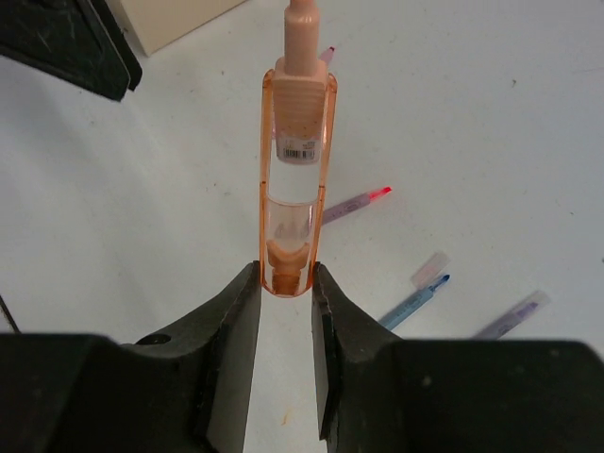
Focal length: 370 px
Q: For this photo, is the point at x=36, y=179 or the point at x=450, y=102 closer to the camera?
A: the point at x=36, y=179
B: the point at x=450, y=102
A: A
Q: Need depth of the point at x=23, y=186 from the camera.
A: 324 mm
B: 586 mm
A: A
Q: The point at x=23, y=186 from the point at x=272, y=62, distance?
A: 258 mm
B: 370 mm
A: A
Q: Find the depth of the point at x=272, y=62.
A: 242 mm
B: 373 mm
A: B
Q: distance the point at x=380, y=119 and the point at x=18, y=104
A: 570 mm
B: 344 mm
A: B
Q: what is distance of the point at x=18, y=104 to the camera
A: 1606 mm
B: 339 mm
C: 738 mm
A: B
